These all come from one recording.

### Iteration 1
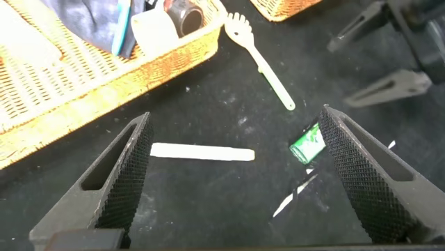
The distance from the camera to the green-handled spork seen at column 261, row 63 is thirteen inches.
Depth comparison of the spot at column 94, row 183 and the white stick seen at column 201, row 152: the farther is the white stick seen at column 201, row 152.
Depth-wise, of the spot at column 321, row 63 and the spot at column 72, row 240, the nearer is the spot at column 72, row 240.
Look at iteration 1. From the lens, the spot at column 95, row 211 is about three inches away.

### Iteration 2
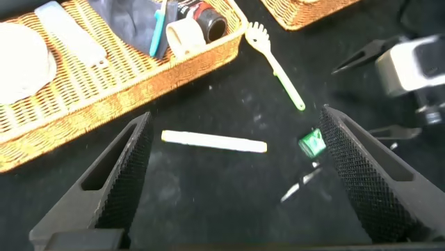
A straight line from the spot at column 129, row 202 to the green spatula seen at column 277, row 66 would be fourteen inches long.
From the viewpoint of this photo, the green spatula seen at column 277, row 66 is fifteen inches away.

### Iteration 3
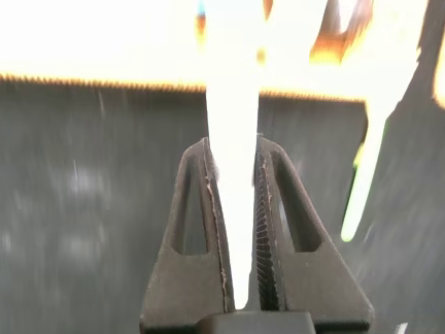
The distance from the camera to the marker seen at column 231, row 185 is four inches.
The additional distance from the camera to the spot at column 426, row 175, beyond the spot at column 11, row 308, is five inches.

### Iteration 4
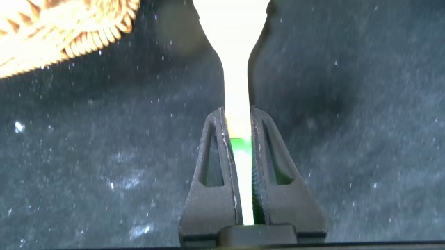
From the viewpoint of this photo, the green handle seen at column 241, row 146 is five inches away.
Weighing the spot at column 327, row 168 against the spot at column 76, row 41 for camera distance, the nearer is the spot at column 76, row 41.
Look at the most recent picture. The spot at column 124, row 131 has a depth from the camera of five inches.
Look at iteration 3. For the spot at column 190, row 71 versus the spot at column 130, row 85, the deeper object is the spot at column 130, row 85.
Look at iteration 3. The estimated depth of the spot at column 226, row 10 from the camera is three inches.
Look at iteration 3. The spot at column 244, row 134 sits four inches from the camera.
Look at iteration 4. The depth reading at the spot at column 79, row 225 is five inches.
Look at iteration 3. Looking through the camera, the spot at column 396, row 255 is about fourteen inches away.
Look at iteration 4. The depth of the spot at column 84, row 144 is five inches.
